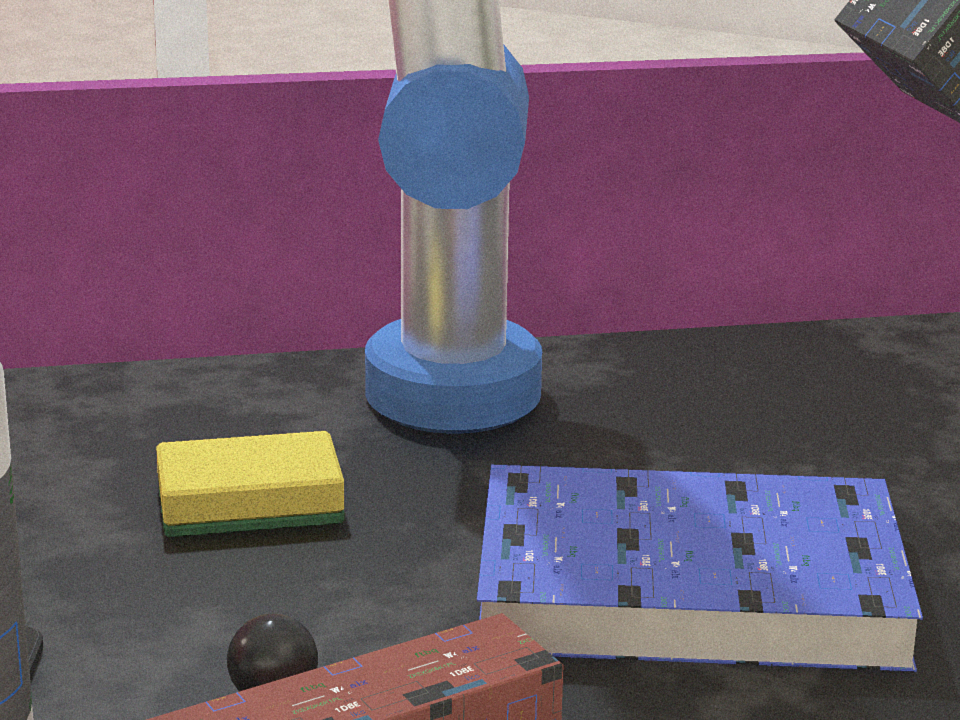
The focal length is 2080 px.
<question>Checking: how far is the book near (699, 567) from the ball near (270, 651)? Tell me briefly.</question>
<answer>Estimated: 21.1 centimetres.</answer>
<question>Relative to the camera, is the surface at (213, 422) nearer than the book near (699, 567)? Return a boolean.</question>
<answer>false</answer>
<question>Which one is less deep in the scene, the sponge near (249, 483) or the ball near (270, 651)? Tell me briefly.</question>
<answer>The ball is closest.</answer>
<question>Does the camera see the surface at (465, 371) from a shorter distance than the surface at (785, 534)? Return a boolean.</question>
<answer>false</answer>
<question>What's the range from the camera to the surface at (83, 482)? Tell me briefly.</question>
<answer>Around 110.5 centimetres.</answer>
<question>What's the camera's distance to the surface at (552, 181)? Tell me briefly.</question>
<answer>I'd estimate 144.0 centimetres.</answer>
<question>What's the range from the camera to the surface at (314, 116)? Tell me briefly.</question>
<answer>I'd estimate 139.0 centimetres.</answer>
